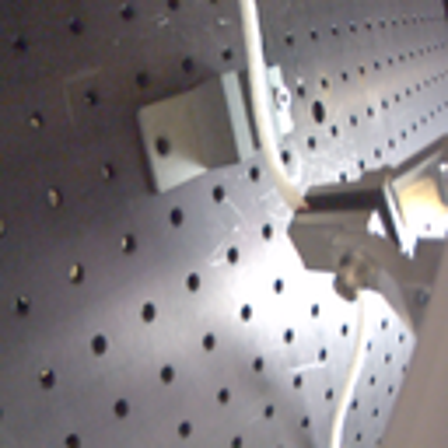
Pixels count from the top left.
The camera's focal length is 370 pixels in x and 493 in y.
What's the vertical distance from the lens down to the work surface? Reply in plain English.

It's 14.9 centimetres up.

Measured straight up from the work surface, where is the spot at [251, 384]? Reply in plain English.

It's 0.0 centimetres up.

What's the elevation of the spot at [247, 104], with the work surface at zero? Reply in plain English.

It's 2.0 centimetres up.

